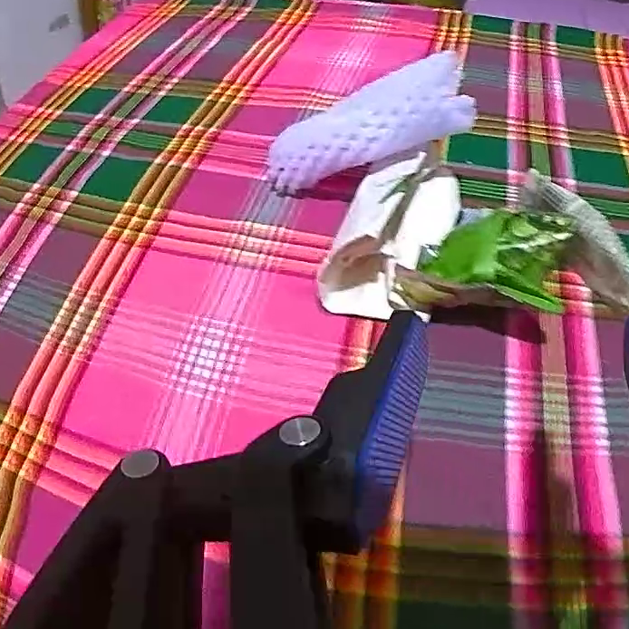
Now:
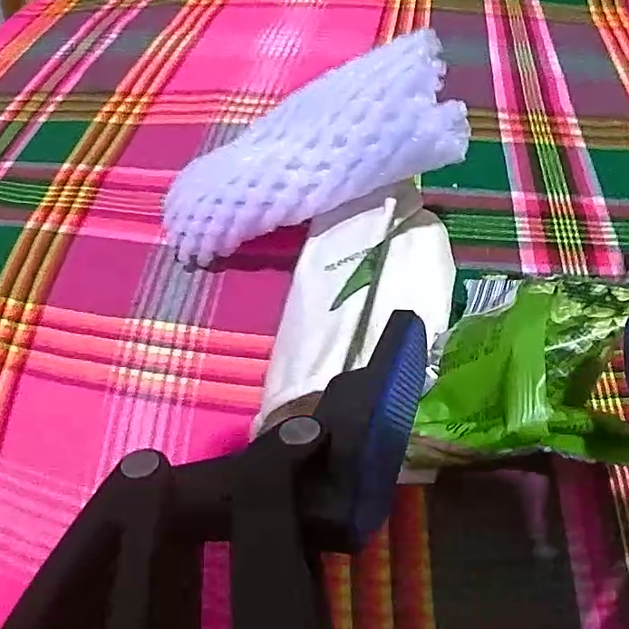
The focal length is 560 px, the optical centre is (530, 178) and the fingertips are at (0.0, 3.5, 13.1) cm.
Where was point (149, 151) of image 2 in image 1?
[251, 122]
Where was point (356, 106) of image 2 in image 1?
[404, 92]
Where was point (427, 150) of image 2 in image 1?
[448, 119]
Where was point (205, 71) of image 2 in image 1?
[292, 72]
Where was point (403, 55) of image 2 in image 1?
[436, 64]
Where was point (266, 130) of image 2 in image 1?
[348, 105]
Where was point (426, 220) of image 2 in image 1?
[445, 173]
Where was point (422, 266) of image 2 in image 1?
[438, 199]
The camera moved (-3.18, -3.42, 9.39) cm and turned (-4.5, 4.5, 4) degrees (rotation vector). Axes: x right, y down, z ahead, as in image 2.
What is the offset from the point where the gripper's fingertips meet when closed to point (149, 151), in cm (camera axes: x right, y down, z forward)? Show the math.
Match in image 1: (251, 122)
Lens distortion: noticeable, but triangulation still works here
Corrected for the turn = (251, 122) rotated by (4.5, -4.5, -4) degrees = (186, 96)
Disparity in y = 96 − 151 = -55 px
Pixels from centre = 96 − 178 = -82 px
Depth = (focal length × move down − pixels from centre × move ahead) ÷ disparity = (560 × (-3.42) − (-82) × 9.39) ÷ (-55) = (-1915.2 − (-769.98)) ÷ (-55) = -1145.22 ÷ (-55) = 20.8 cm
Right of the camera ≈ -17.1 cm
Down from the camera ≈ -1.2 cm
From the fingertips = (right, down, depth) − fingertips = (-17.1, -1.2, 20.8) − (0.0, 3.5, 13.1) = (-17.1, -4.7, 7.7) cm
If I closed now, would that point be between the fingertips? no
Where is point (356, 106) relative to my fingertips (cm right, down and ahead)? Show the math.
Match in image 1: (404, 92)
Lens distortion: small
Corrected for the turn = (404, 92) rotated by (4.5, -4.5, -4) degrees = (347, 55)
Disparity in y = 55 − 106 = -51 px
Pixels from centre = 55 − 178 = -123 px
Depth = (focal length × move down − pixels from centre × move ahead) ÷ disparity = (560 × (-3.42) − (-123) × 9.39) ÷ (-51) = (-1915.2 − (-1154.97)) ÷ (-51) = -760.23 ÷ (-51) = 14.9 cm
Right of the camera ≈ -4.8 cm
Down from the camera ≈ -2.0 cm
From the fingertips = (right, down, depth) − fingertips = (-4.8, -2.0, 14.9) − (0.0, 3.5, 13.1) = (-4.8, -5.5, 1.8) cm
If I closed now, would that point be between the fingertips? no
